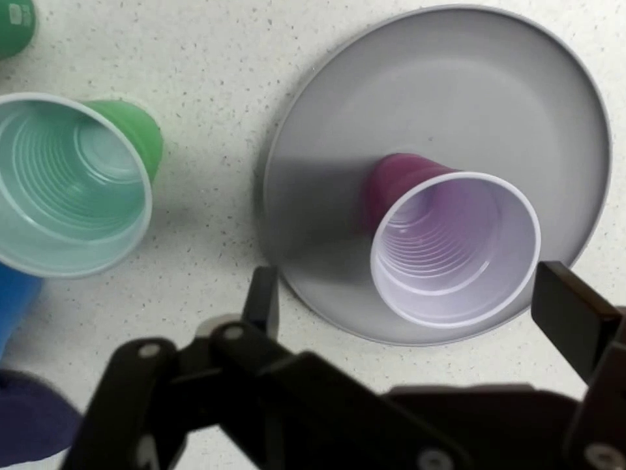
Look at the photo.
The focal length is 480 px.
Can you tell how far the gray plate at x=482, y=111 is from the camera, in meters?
0.345 m
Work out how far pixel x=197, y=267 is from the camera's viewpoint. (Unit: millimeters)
375 mm
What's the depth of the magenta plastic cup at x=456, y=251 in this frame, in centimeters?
32.7 cm
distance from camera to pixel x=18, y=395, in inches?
15.3 in
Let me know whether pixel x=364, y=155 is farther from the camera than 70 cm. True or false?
false
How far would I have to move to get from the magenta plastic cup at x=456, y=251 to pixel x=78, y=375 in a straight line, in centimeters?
32.3 cm
